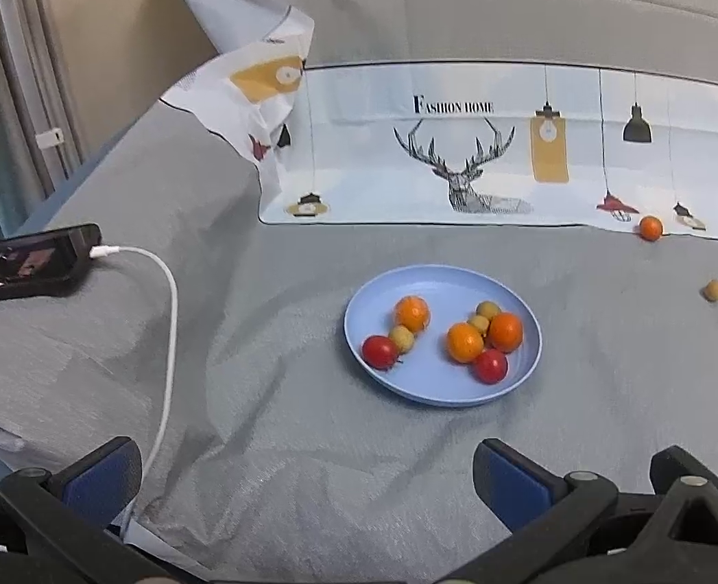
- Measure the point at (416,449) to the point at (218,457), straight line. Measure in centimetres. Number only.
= 16.3
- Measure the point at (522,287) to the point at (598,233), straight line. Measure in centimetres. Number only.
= 19.1
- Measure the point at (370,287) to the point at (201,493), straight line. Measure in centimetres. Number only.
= 27.8
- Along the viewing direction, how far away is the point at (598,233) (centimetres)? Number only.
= 66.9
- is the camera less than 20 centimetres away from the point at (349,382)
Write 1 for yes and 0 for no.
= 0
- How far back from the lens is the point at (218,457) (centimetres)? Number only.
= 38.8
